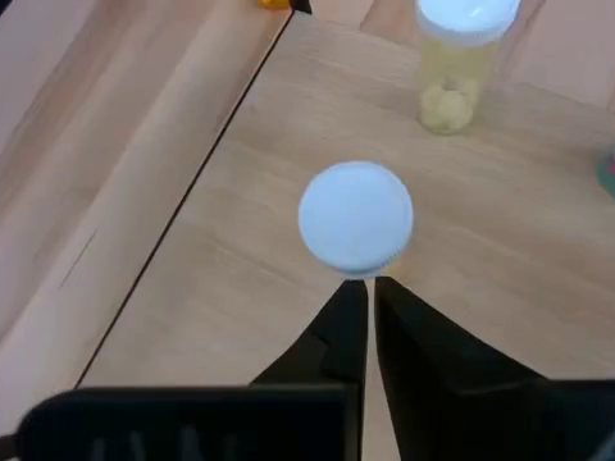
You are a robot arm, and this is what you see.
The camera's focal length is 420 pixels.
<question>How far does the camera sit from the yellowish bottle at (458, 64)? Measure in millimeters. No need to be exact. Answer in JSON.</question>
<answer>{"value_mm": 120}</answer>
<question>How far does the camera sit from the white cap at (355, 266)? Measure in millimeters. No need to be exact. Answer in JSON.</question>
<answer>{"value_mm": 93}</answer>
<question>To grasp the white cap at (355, 266), what opening width is needed? Measure in millimeters. No need to be exact. Answer in JSON.</question>
<answer>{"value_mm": 26}</answer>
